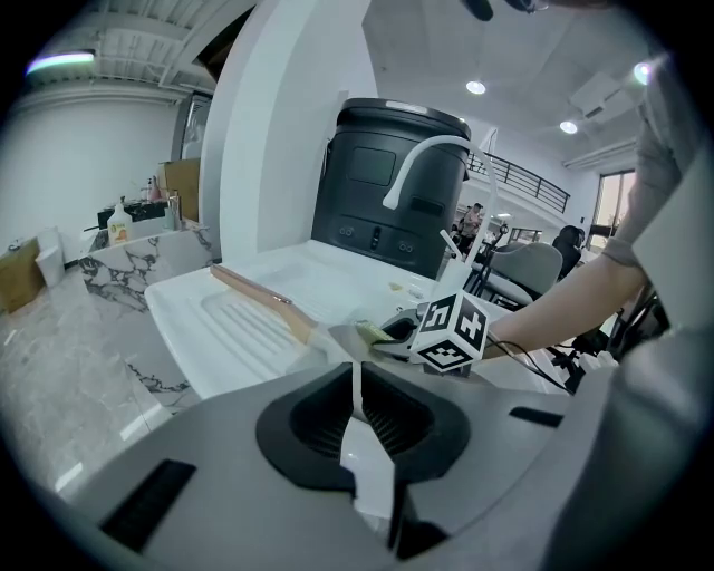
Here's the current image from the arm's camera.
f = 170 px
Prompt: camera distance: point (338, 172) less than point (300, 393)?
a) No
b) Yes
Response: a) No

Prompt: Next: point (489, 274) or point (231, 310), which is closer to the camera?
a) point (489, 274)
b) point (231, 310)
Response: b) point (231, 310)

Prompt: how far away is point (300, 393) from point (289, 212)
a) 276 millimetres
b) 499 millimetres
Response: b) 499 millimetres

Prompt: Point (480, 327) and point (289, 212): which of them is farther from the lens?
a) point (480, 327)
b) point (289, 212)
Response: b) point (289, 212)

